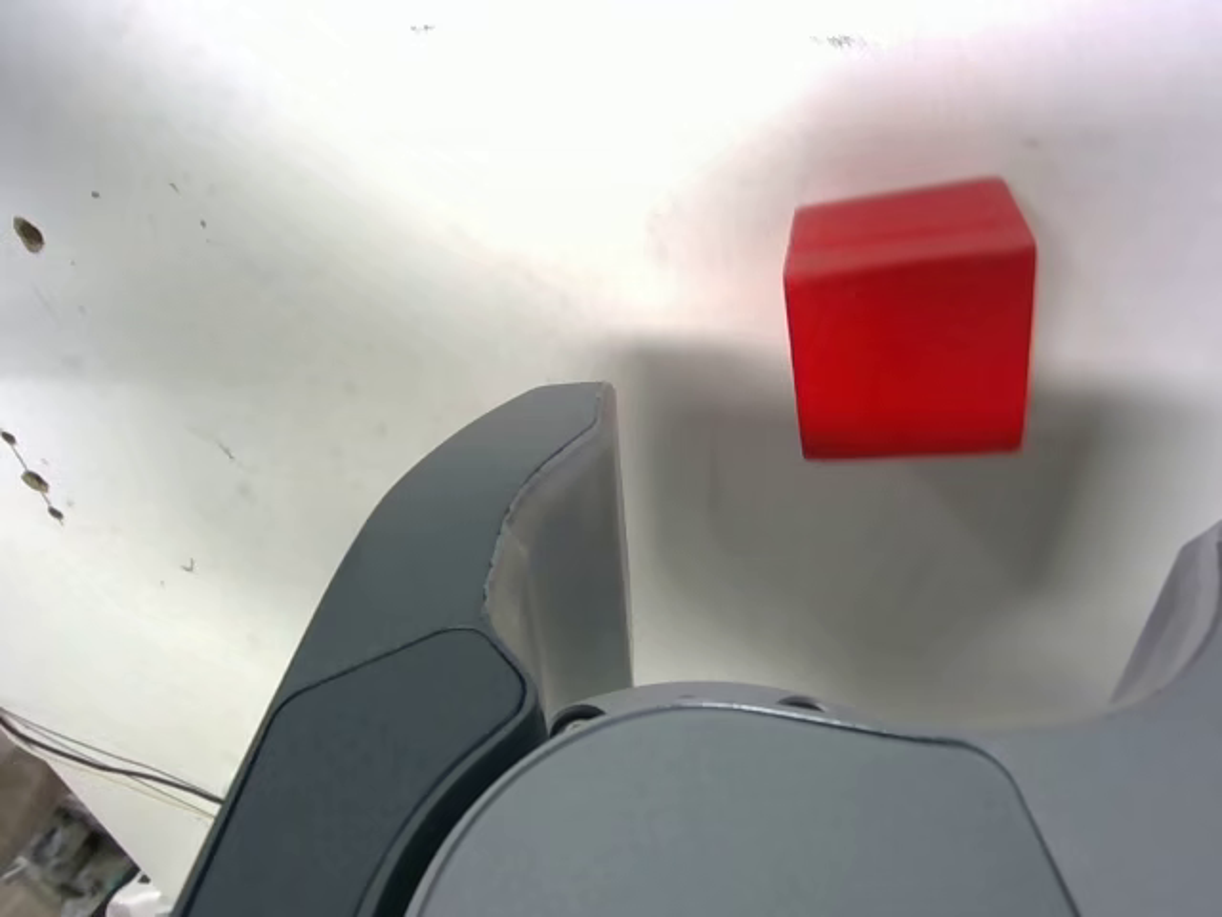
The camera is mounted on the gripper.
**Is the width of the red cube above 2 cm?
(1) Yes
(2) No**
1

